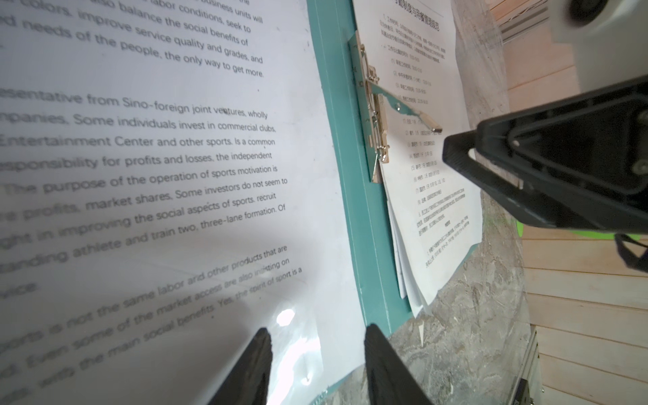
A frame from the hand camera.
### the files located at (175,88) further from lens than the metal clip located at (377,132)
No

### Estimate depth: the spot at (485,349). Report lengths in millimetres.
Maybe 318 mm.

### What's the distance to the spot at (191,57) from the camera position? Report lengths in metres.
0.095 m.

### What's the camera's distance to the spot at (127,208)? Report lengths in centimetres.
It's roughly 7.9 cm from the lens.

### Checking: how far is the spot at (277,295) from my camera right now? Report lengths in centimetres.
Around 11.3 cm.

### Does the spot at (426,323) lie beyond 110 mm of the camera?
Yes

